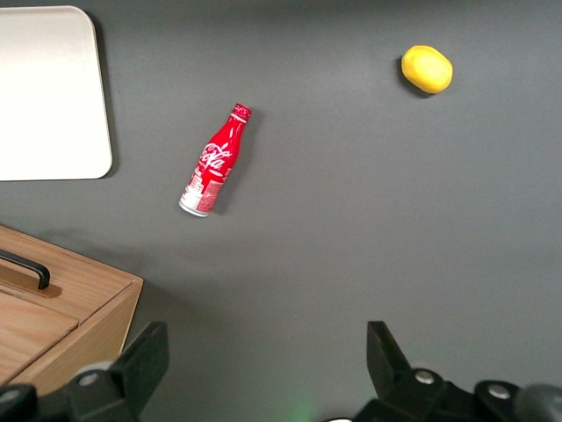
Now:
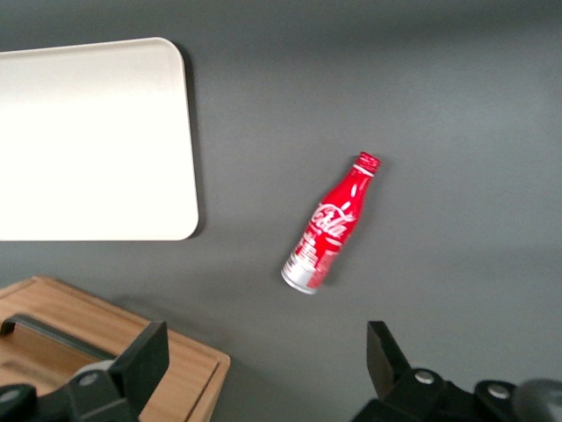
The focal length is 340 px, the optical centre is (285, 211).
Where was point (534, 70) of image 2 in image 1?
[362, 46]
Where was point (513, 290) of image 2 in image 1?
[358, 214]
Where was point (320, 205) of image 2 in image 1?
[206, 145]
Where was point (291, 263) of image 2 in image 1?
[185, 192]
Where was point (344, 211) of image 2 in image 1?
[223, 149]
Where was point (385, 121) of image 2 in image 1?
[257, 81]
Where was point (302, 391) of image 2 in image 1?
[204, 305]
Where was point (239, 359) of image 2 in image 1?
[150, 280]
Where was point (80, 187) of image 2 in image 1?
[6, 134]
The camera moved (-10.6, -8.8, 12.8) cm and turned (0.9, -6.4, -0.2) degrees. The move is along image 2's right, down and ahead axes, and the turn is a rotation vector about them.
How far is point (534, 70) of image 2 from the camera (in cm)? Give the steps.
In image 1: (362, 46)
Lens distortion: small
With the camera's turn undone = (362, 46) rotated by (-0.9, 6.4, 0.2) degrees = (403, 48)
Disparity in x = 403 − 534 = -131 px
Pixels from centre = 403 − 285 = 118 px
Depth = (focal length × move right − pixels from centre × move ahead) ÷ disparity = (340 × (-10.6) − 118 × 12.8) ÷ (-131) = (-3604 − 1510.4) ÷ (-131) = -5114.4 ÷ (-131) = 39.0 cm
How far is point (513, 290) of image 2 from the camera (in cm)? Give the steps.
In image 1: (358, 214)
Lens distortion: small
With the camera's turn undone = (358, 214) rotated by (-0.9, 6.4, 0.2) degrees = (399, 220)
Disparity in x = 399 − 513 = -114 px
Pixels from centre = 399 − 285 = 114 px
Depth = (focal length × move right − pixels from centre × move ahead) ÷ disparity = (340 × (-10.6) − 114 × 12.8) ÷ (-114) = (-3604 − 1459.2) ÷ (-114) = -5063.2 ÷ (-114) = 44.4 cm
